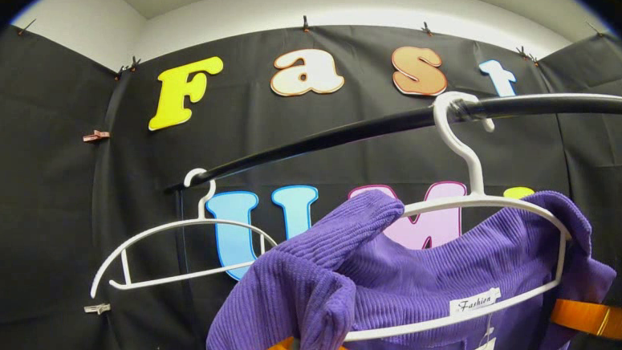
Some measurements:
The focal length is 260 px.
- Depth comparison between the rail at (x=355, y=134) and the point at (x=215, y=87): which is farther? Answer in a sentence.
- My answer is the point at (x=215, y=87).
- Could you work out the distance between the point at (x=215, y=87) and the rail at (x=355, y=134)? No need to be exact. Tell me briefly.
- Around 0.80 metres.
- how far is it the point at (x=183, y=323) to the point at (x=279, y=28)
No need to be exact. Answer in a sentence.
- It comes to 1.33 metres.
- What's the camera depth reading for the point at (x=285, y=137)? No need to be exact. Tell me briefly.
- Roughly 0.77 metres.
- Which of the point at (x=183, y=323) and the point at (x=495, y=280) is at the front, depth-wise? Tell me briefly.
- Should be the point at (x=495, y=280).
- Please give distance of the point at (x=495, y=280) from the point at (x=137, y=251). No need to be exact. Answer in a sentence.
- It comes to 0.95 metres.
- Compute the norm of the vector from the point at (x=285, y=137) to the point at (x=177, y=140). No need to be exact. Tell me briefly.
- Roughly 0.37 metres.
